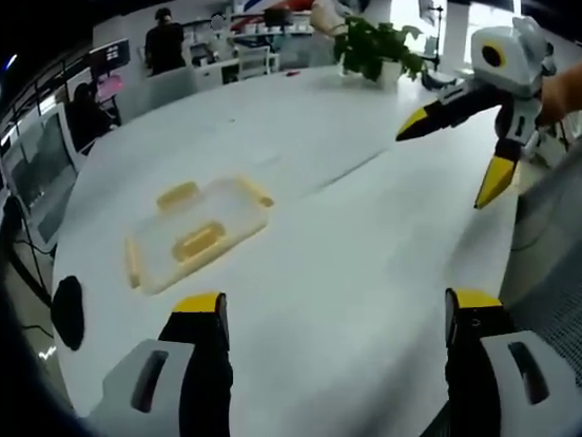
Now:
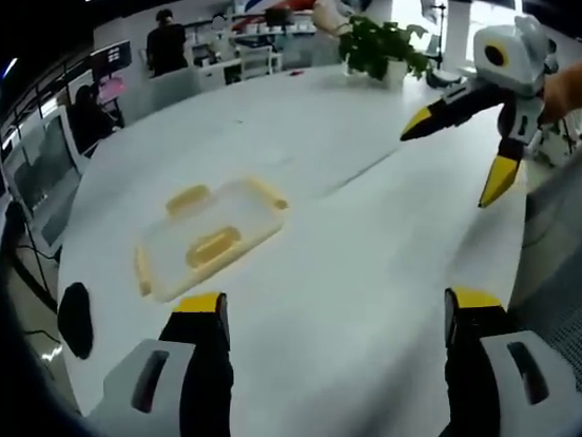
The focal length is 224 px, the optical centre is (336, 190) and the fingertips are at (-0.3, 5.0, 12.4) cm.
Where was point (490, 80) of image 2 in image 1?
[488, 81]
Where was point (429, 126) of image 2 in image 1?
[425, 126]
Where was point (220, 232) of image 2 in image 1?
[206, 227]
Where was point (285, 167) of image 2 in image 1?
[274, 165]
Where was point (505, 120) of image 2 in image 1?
[502, 121]
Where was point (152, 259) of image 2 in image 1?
[143, 253]
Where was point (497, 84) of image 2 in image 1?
[494, 85]
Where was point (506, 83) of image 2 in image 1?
[504, 85]
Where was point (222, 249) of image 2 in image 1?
[208, 244]
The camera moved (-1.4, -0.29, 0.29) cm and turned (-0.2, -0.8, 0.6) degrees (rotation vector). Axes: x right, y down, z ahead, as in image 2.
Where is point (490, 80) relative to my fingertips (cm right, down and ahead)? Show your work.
Match in image 1: (488, 81)
Lens distortion: too large to triangulate
Depth by eye ≈ 19.2 cm
Right of the camera ≈ 18.0 cm
Down from the camera ≈ -12.8 cm
Offset = (right, down, depth) - fingertips = (18.0, -12.8, 19.2) - (-0.3, 5.0, 12.4) = (18.3, -17.8, 6.8) cm
Between the fingers? no
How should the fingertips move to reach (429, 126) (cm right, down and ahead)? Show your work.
Match in image 1: (425, 126)
Lens distortion: too large to triangulate
Depth by eye ≈ 23.5 cm
Right of the camera ≈ 10.7 cm
Down from the camera ≈ -7.4 cm
Offset = (right, down, depth) - fingertips = (10.7, -7.4, 23.5) - (-0.3, 5.0, 12.4) = (11.0, -12.4, 11.1) cm
Between the fingers? no
